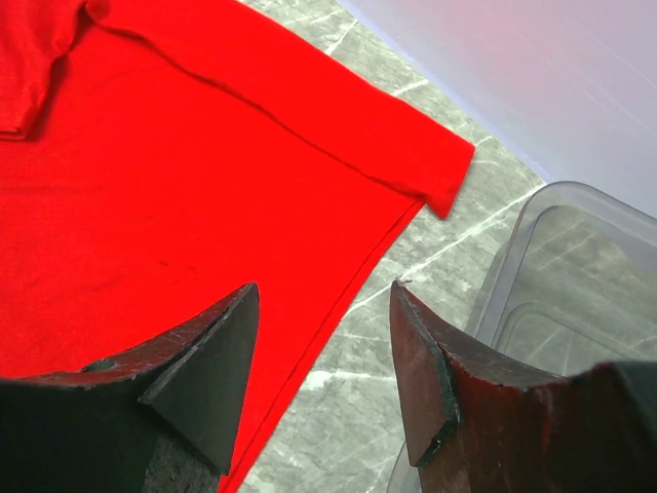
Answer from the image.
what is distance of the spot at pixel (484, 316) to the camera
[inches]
13.4
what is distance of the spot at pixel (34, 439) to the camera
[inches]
1.8
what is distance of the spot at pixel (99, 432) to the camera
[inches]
2.1
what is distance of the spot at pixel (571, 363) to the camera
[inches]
13.4
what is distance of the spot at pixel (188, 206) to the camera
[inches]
13.0
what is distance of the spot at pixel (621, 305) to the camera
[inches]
14.1
